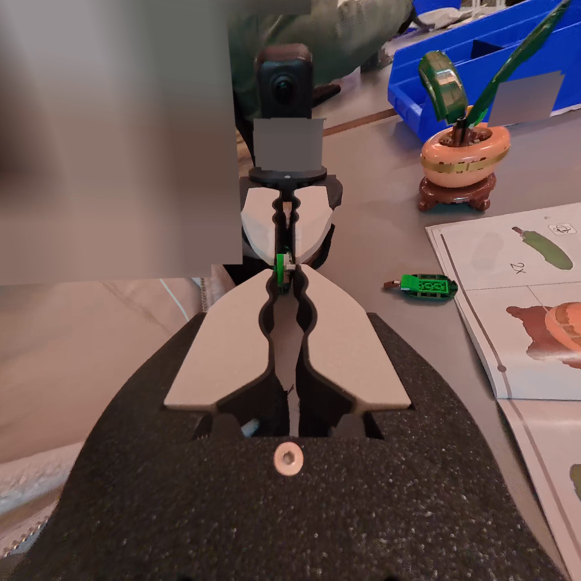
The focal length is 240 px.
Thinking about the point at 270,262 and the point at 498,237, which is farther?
the point at 498,237

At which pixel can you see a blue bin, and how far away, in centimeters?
[408, 81], 48.9 centimeters

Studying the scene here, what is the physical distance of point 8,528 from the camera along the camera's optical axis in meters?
0.110

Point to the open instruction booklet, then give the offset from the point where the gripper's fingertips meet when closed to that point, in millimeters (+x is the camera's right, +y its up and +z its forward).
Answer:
(518, 298), offset (194, -17, 62)

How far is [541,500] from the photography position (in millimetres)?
132

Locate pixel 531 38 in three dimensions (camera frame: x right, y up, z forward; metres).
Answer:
(0.180, 0.188, 0.182)

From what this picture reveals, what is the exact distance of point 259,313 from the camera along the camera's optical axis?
0.094m

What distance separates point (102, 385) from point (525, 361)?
29.8 cm

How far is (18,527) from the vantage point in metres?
0.112

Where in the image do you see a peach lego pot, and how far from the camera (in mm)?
(465,157), 248 mm

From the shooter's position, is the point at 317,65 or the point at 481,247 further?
the point at 317,65

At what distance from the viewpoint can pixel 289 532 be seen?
1.59 inches

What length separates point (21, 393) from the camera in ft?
0.471

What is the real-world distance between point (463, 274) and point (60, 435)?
0.339 m

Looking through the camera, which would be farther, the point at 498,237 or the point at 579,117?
the point at 579,117

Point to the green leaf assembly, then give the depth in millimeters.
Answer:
(424,285), 236 millimeters

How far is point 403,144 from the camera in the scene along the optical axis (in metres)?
0.453

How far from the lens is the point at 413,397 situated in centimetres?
6.5

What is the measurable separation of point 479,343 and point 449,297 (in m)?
0.049

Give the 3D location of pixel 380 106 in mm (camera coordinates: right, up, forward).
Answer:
(214, 438, 578)

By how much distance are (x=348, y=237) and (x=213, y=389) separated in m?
0.296
